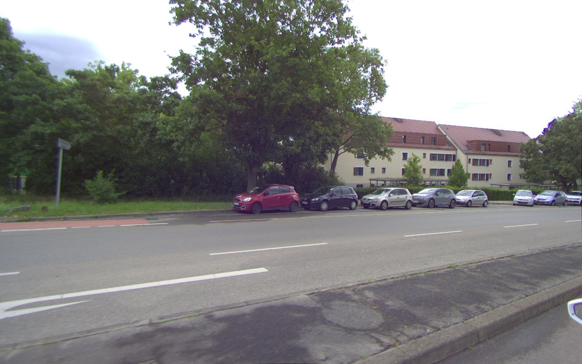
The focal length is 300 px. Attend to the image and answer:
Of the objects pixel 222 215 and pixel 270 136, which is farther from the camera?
pixel 270 136

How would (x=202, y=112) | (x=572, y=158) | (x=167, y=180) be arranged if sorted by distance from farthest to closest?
1. (x=572, y=158)
2. (x=167, y=180)
3. (x=202, y=112)

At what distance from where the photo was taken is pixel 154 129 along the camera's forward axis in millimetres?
18807

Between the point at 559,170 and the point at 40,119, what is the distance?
51270 millimetres

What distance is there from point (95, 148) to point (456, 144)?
60386 mm

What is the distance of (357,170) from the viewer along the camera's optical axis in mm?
51392

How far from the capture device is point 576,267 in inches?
206

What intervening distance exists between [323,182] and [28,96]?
74.4 ft

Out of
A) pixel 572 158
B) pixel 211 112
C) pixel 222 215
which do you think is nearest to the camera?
pixel 222 215

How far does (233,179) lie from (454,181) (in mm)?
39142

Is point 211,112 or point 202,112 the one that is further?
point 202,112

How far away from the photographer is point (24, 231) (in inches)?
321

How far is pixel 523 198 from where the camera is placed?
1176 inches

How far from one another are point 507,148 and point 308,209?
65.4m

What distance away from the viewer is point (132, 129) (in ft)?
72.2

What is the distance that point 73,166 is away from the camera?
1893cm

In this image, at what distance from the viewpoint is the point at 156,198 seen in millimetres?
18041

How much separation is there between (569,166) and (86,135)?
4979 centimetres

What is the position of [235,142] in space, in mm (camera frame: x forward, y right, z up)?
(17191, -3290, 2312)

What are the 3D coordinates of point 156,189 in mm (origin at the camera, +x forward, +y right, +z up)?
(21766, -9990, -378)

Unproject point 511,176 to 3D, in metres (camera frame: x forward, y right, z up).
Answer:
(63.95, 46.86, 1.55)

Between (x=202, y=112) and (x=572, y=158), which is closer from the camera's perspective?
(x=202, y=112)

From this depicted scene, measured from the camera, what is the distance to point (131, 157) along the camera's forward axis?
20.8 metres
